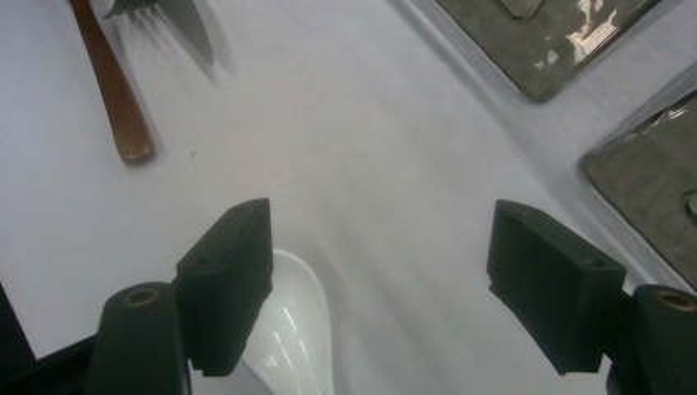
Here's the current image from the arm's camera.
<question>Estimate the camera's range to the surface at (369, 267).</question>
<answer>17.0 cm</answer>
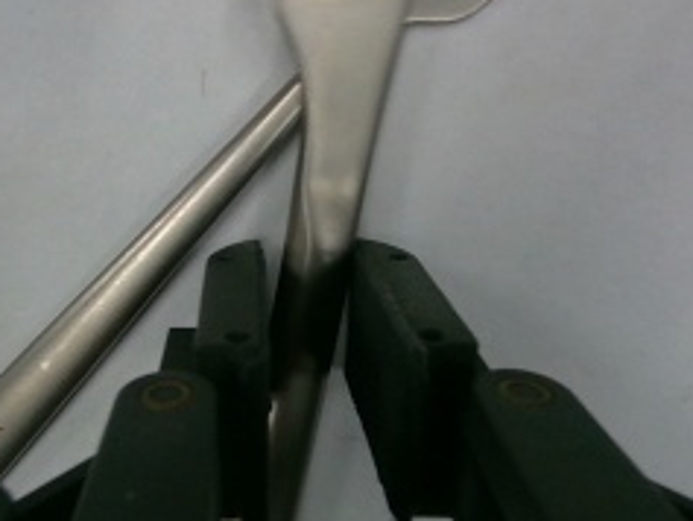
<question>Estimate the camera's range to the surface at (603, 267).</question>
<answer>11.4 cm</answer>
